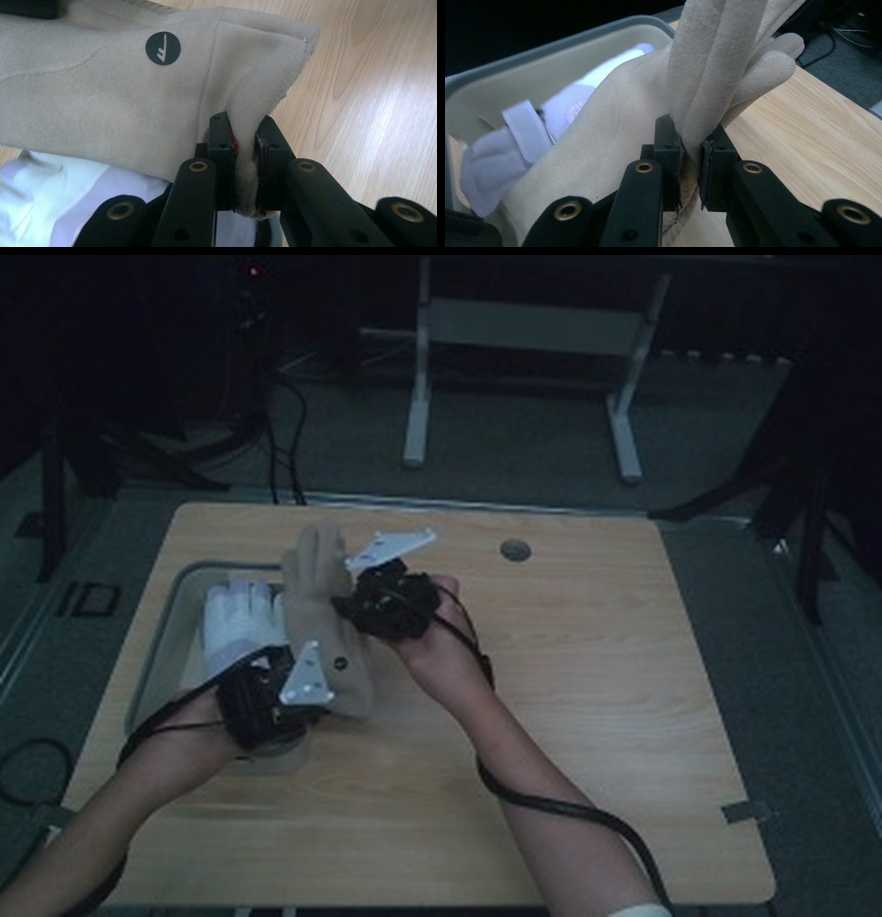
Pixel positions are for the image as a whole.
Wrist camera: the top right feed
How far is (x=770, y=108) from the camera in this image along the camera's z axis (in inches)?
12.85

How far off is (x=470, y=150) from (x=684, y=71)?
23.6 centimetres

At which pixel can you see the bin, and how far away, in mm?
(615,32), 299 mm

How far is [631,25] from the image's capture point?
30.5 centimetres

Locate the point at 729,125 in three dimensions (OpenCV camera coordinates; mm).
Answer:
(92, 3, 308)

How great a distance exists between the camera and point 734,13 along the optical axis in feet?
0.197

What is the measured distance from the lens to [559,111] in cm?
21.7

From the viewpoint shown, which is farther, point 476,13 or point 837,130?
point 476,13

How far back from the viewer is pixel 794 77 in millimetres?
366

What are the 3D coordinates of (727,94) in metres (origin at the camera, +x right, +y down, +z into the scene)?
(0.022, -0.010, 0.076)

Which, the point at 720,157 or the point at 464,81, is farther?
the point at 464,81

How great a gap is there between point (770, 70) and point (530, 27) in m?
0.956

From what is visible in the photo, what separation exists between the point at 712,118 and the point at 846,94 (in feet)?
4.963

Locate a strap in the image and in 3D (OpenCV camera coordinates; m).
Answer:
(523, 123), at (-0.130, 0.001, 0.206)

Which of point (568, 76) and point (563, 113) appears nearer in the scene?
point (563, 113)

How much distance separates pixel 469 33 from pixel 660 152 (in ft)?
3.296

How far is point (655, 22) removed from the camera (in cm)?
30.4

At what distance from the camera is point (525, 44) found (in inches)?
33.50

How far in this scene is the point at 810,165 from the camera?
0.274 metres
